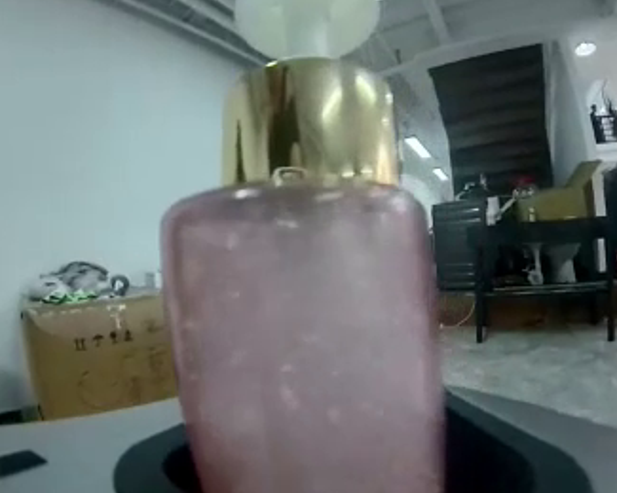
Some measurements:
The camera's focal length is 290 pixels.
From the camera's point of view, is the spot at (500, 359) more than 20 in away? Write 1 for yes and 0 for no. 1
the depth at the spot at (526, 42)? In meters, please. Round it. The depth is 1.96 m.
